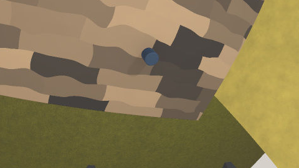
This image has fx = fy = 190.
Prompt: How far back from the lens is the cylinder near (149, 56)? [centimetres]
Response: 34.6cm.

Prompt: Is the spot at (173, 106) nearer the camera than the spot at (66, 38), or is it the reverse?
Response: The spot at (66, 38).

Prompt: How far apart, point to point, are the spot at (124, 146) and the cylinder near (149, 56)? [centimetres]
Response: 163.9cm.

